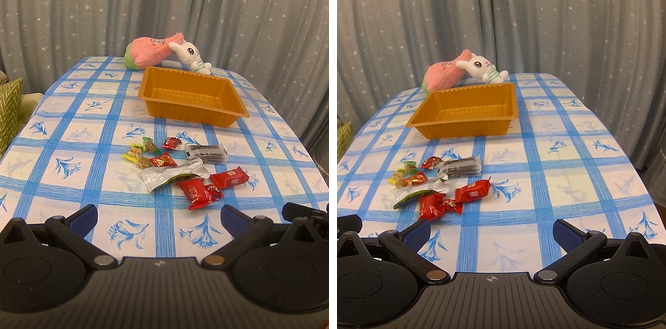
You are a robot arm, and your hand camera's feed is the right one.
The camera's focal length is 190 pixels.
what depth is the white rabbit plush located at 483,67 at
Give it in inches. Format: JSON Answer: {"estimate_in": 24.8}
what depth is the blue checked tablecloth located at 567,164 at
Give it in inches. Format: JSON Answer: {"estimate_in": 14.4}
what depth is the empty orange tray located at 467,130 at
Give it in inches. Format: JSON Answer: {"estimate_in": 17.5}
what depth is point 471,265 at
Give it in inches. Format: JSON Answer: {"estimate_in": 9.1}
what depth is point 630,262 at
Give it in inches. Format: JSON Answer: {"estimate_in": 2.1}
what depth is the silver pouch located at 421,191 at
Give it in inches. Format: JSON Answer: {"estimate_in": 12.1}
